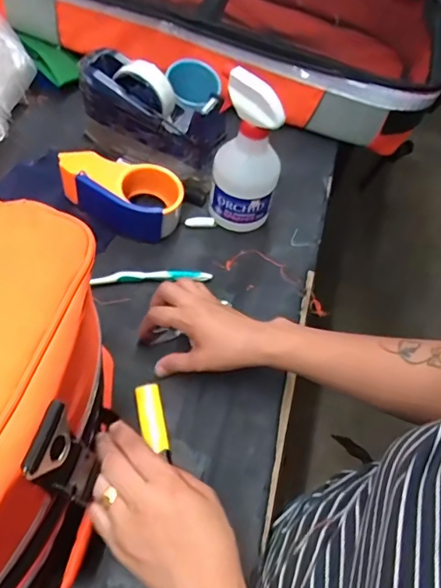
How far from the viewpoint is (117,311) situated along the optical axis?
54.1cm

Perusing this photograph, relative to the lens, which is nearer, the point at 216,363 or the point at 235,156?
the point at 216,363

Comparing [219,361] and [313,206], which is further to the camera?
[313,206]

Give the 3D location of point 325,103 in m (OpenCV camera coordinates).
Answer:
(0.153, -0.280, 0.701)

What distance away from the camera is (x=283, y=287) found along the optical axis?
575 mm

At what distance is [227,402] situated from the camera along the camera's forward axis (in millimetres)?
493

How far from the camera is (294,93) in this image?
0.71 m

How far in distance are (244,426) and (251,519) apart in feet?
0.27

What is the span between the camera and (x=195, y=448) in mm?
478

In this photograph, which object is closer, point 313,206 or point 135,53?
point 313,206

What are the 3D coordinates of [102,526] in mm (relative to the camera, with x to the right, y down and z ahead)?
(-83, 162, 340)

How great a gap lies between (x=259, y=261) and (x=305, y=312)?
8.5 centimetres

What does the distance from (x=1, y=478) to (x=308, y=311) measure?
410 millimetres

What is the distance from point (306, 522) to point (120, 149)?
1.654ft

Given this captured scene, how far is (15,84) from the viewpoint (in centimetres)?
60.3

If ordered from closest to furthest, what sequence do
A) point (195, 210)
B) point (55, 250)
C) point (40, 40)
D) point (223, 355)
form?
point (55, 250), point (223, 355), point (195, 210), point (40, 40)

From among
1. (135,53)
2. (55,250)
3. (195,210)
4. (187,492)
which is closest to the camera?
(55,250)

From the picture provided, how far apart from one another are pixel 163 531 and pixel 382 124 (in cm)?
62.8

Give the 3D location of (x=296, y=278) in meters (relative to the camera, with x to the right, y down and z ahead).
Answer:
(0.090, -0.019, 0.578)

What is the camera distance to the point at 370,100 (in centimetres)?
66.7

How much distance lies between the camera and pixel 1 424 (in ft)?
0.85

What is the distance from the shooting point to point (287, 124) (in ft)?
2.37

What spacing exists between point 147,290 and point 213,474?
21.1 cm
